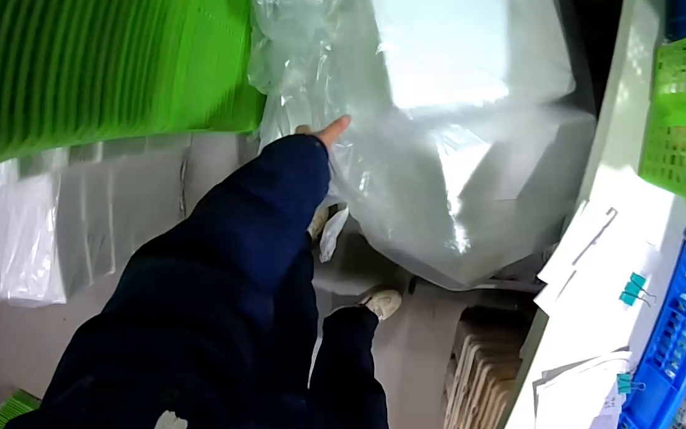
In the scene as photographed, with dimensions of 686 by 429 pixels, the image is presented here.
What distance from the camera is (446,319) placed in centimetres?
118.3

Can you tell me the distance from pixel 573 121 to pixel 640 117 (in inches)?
6.51

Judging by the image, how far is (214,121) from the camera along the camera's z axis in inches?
23.62

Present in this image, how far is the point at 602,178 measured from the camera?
0.362 meters

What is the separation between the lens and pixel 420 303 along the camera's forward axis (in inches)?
45.39

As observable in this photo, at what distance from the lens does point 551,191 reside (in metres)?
0.541

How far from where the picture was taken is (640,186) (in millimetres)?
363

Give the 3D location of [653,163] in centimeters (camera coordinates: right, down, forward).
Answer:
(33.9, -7.8, 32.4)

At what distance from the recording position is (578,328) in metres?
0.398

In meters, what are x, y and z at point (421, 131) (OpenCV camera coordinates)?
(0.100, -0.113, 0.497)

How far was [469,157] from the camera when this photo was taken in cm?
49.4

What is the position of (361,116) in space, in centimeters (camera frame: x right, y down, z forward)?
(2.5, -15.8, 60.2)

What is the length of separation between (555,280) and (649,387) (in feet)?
0.860

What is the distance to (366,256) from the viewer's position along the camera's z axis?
1136 millimetres
